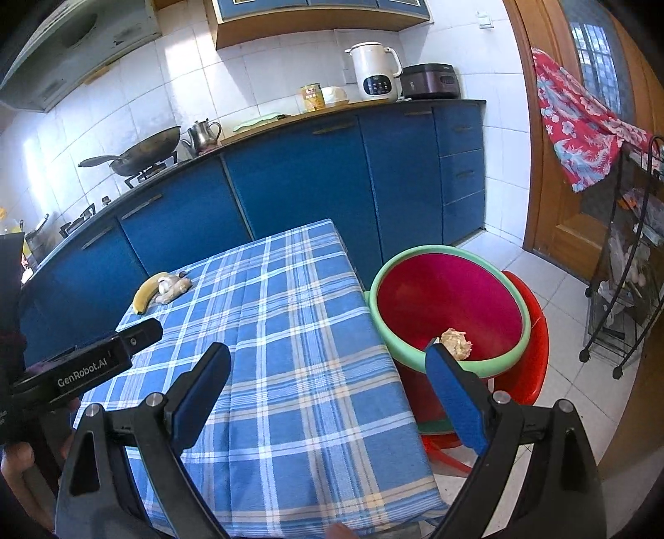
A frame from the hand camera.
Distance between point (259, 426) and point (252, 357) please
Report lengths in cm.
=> 9.7 centimeters
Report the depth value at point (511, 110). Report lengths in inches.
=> 31.3 inches
